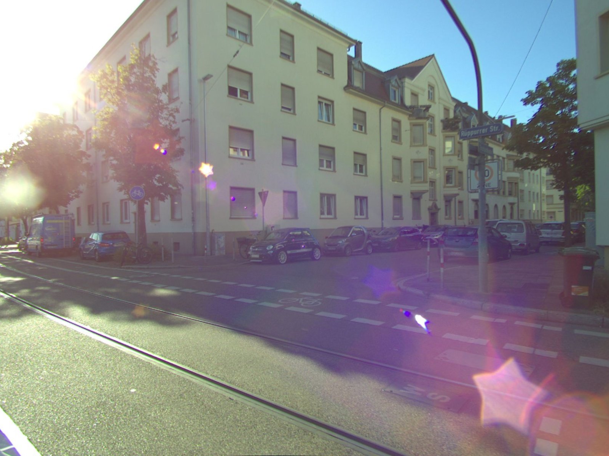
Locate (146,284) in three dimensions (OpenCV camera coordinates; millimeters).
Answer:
(-4349, 1504, 10177)

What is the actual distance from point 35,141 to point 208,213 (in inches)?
773

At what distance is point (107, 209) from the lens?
29.0m

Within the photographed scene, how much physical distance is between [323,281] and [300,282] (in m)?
0.64

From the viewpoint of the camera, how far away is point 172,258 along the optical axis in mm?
17223

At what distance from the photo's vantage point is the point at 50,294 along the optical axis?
29.3 ft

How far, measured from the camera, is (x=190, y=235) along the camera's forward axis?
1908 cm

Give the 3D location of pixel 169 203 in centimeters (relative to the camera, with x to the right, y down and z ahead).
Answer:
(-755, -133, 2069)

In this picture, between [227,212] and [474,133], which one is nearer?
[474,133]

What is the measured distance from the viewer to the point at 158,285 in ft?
32.6

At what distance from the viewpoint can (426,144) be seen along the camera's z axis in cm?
3429

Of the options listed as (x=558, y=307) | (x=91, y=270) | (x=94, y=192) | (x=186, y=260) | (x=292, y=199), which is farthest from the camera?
(x=94, y=192)

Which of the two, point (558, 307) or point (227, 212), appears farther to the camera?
point (227, 212)

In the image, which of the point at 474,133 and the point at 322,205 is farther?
the point at 322,205

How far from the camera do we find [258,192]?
69.8 feet

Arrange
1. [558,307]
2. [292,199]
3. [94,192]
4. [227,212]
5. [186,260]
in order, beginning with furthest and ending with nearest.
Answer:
[94,192] → [292,199] → [227,212] → [186,260] → [558,307]

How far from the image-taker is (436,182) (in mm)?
38202

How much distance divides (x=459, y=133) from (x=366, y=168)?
21.6m

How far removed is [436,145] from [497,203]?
59.7ft

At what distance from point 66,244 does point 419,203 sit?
28606 millimetres

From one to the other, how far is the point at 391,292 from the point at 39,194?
29294mm

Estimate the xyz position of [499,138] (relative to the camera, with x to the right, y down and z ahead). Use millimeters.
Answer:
(26175, -11654, 53058)

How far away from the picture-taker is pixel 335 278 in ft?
35.7
